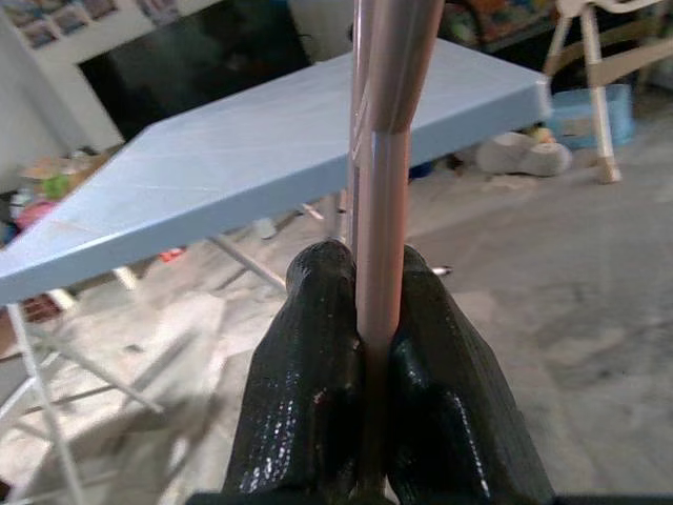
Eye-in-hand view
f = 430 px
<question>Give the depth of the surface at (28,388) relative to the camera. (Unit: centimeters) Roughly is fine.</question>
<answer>97</answer>
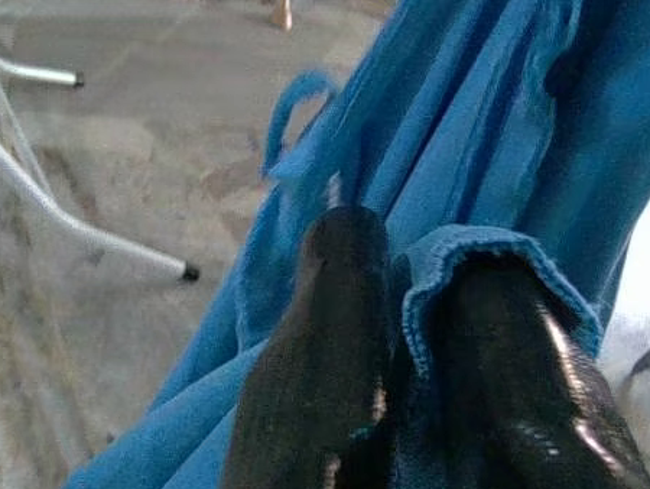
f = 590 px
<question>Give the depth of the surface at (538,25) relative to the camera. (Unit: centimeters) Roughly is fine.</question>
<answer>10</answer>
